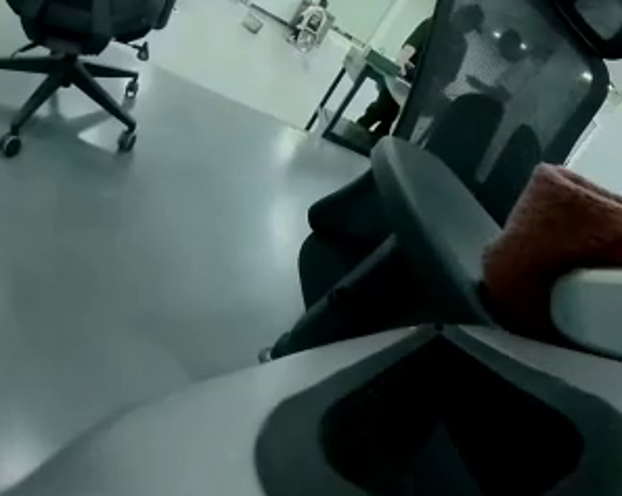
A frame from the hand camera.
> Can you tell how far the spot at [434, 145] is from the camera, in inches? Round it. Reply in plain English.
About 17 in from the camera.
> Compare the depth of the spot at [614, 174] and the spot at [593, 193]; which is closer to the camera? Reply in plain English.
It looks like the spot at [593, 193] is nearer.
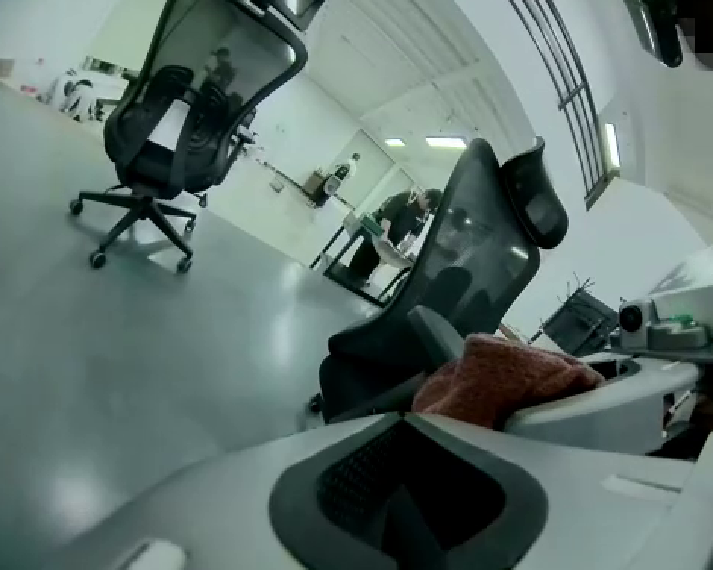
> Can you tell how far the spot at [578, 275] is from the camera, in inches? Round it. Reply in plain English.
About 80 in from the camera.
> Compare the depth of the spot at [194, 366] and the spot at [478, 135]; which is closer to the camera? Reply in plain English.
It looks like the spot at [194, 366] is nearer.
